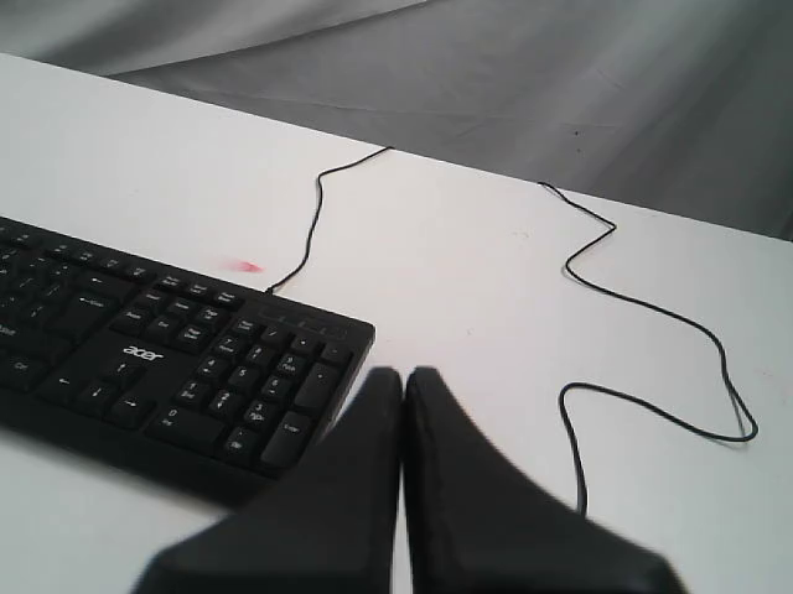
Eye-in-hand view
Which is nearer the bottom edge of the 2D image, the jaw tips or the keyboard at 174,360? the jaw tips
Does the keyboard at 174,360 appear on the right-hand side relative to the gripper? no
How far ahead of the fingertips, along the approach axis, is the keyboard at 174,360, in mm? ~201 mm
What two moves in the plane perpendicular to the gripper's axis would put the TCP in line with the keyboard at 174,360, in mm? left 122 mm, down 90 mm
